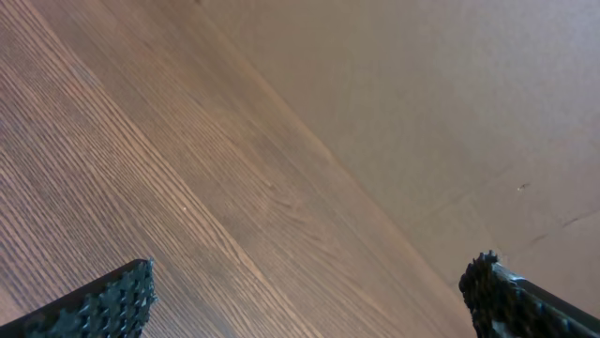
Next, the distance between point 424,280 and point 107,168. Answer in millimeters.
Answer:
Approx. 537 millimeters
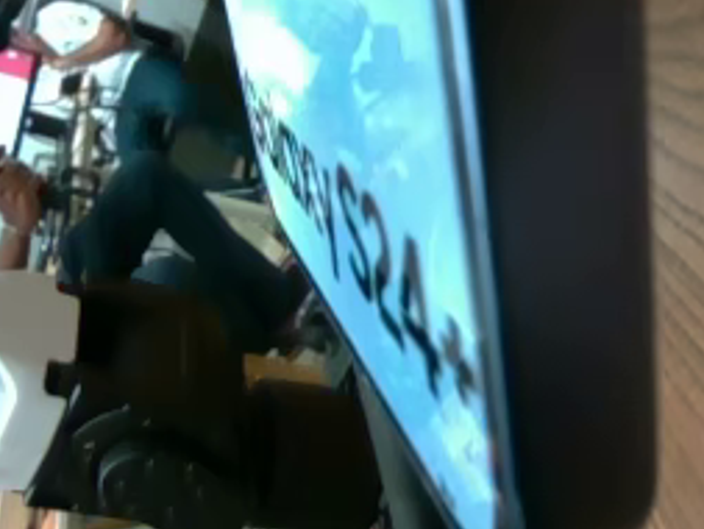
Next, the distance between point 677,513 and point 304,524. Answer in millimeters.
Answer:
Approx. 152 millimeters
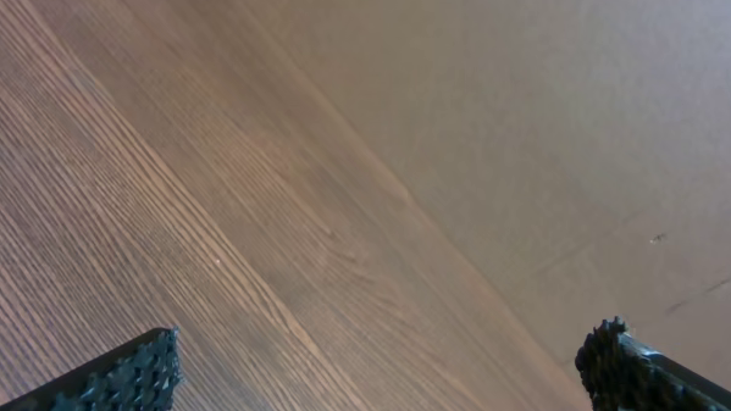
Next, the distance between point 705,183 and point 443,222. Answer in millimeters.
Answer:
Approx. 347 millimeters
